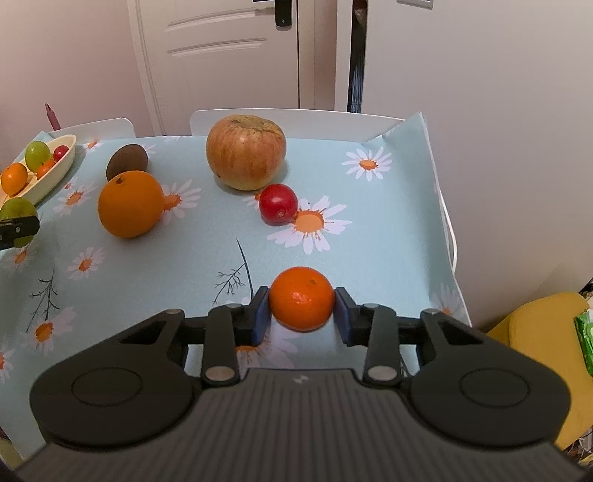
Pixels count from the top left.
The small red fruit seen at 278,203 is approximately 3 cm in width.
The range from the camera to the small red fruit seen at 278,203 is 20 cm.
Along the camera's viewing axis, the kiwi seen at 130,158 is 25 cm out.
